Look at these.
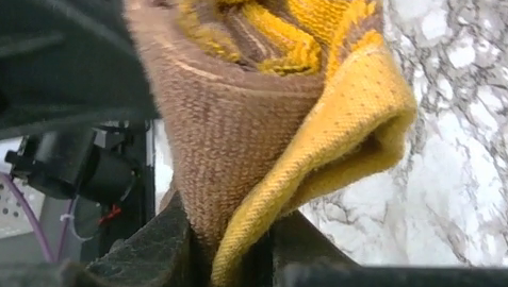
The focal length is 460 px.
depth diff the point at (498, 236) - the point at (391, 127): 22.8 cm
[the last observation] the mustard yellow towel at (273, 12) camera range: 9.7 cm
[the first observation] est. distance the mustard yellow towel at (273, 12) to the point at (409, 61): 34.3 cm
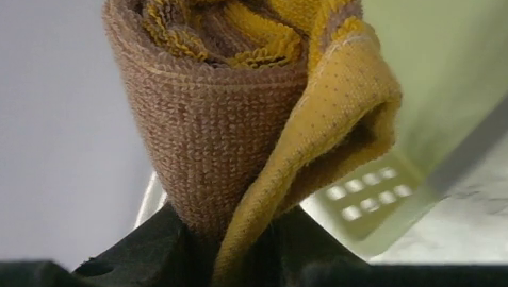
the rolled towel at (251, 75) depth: 8.7 cm
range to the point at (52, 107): 46.0 cm
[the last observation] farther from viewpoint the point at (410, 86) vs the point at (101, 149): the point at (101, 149)
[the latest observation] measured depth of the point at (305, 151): 8.7 cm
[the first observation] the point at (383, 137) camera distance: 9.0 cm
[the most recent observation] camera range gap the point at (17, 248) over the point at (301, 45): 49.7 cm
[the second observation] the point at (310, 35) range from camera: 10.0 cm
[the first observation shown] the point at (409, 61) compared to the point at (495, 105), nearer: the point at (495, 105)
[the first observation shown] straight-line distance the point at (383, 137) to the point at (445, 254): 27.8 cm
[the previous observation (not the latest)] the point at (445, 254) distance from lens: 33.1 cm
